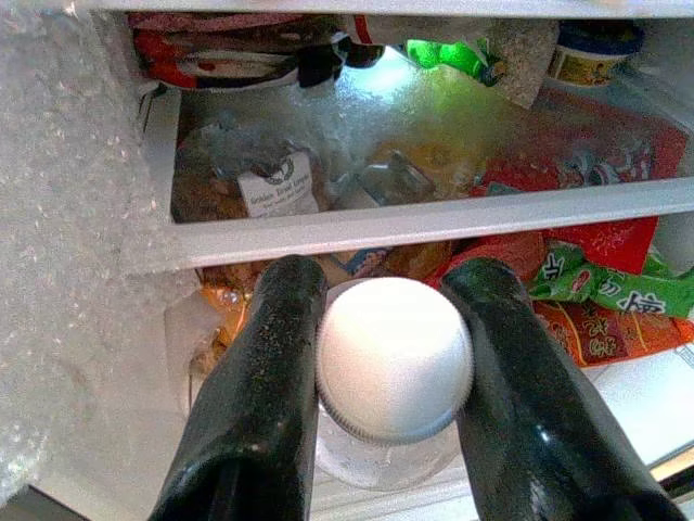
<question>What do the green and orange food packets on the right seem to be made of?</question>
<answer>Thin plastic</answer>
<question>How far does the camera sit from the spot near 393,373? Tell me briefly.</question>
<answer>Maybe 0.075 metres.</answer>
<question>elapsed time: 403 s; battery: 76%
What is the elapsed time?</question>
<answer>403 s</answer>
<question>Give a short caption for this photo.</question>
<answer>Gripper holding a white-capped container by a fridge</answer>
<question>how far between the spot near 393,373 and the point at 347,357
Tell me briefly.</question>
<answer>Estimated: 0.008 metres.</answer>
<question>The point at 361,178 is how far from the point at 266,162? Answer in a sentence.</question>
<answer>The distance is about 0.099 metres.</answer>
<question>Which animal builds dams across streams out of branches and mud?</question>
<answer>The beaver</answer>
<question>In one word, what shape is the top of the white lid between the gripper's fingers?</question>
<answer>Round</answer>
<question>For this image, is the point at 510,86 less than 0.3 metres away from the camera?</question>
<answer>No.</answer>
